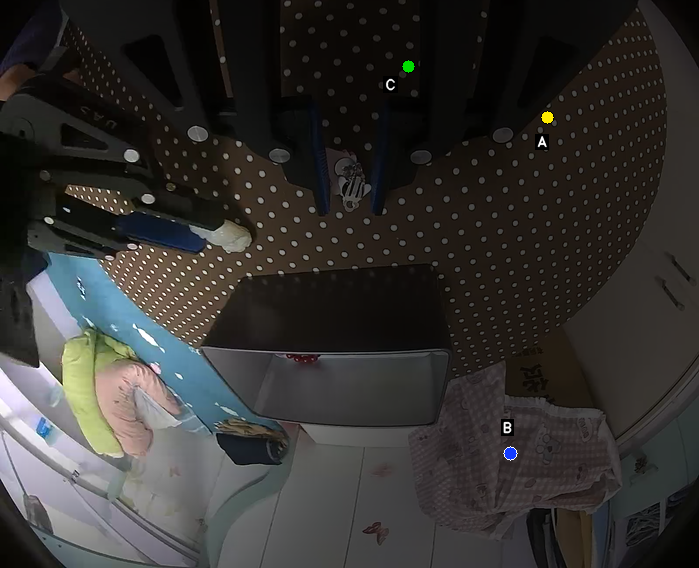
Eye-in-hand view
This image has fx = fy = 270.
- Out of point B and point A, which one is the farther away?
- point B
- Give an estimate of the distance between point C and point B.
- 76.2 centimeters
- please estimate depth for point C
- 10.2 centimeters
